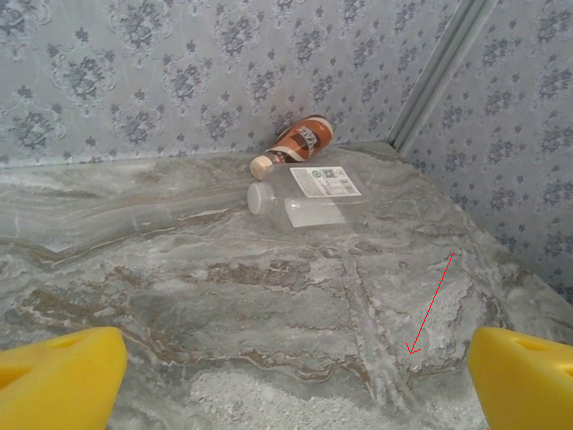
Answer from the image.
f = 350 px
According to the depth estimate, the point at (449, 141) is 70.6 cm from the camera.
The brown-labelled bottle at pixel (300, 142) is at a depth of 53.1 cm.
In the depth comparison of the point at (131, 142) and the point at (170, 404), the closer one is the point at (170, 404).
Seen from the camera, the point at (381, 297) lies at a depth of 41.7 cm.
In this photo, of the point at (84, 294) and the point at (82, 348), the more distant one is the point at (84, 294).
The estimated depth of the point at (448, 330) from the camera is 41.0 cm.
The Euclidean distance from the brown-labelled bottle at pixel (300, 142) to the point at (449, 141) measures 35.5 cm.
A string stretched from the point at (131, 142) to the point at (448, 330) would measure 46.8 cm.
